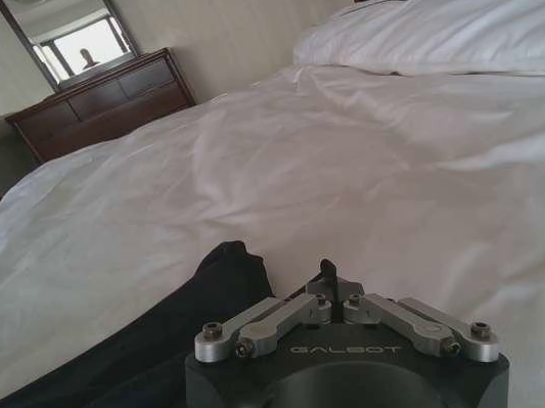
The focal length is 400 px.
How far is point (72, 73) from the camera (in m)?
3.014
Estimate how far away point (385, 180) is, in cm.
40.7
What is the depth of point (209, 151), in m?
0.731
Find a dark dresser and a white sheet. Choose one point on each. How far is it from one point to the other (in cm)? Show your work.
Dark dresser: at (99, 109), depth: about 275.8 cm
White sheet: at (474, 194), depth: about 31.1 cm
Difference in the image plane: about 171.5 cm
Depth difference = 275.8 - 31.1 = 244.7 cm
Straight-line distance = sqrt(difference in the image plane^2 + depth difference^2) = sqrt(171.5^2 + 244.7^2) = 298.8 cm
